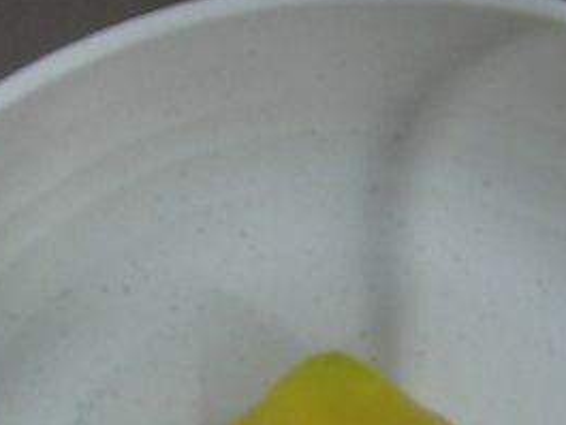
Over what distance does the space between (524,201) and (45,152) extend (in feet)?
0.243

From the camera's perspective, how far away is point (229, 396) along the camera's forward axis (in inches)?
6.30

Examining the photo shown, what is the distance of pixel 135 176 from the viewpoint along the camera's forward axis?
14.9 cm

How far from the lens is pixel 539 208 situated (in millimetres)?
159

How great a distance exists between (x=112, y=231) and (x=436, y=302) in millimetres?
53

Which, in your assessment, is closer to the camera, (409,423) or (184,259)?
(409,423)

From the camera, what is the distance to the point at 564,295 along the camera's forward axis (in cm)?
16.2

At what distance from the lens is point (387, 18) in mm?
139

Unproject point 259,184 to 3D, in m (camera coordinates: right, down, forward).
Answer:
(-0.004, -0.004, 0.155)

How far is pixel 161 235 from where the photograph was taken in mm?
155

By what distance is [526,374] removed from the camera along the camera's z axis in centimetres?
16.3

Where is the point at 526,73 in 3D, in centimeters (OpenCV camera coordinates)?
(3.5, -2.0, 14.6)

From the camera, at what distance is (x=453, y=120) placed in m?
0.153

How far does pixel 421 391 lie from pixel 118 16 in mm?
78

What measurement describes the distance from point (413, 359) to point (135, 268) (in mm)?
47

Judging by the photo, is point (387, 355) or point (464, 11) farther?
point (387, 355)

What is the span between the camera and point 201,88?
0.142 m

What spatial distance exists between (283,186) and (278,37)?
0.026 meters

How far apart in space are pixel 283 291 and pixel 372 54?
4.1 centimetres

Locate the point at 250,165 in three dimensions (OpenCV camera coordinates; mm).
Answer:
(-5, -7, 153)
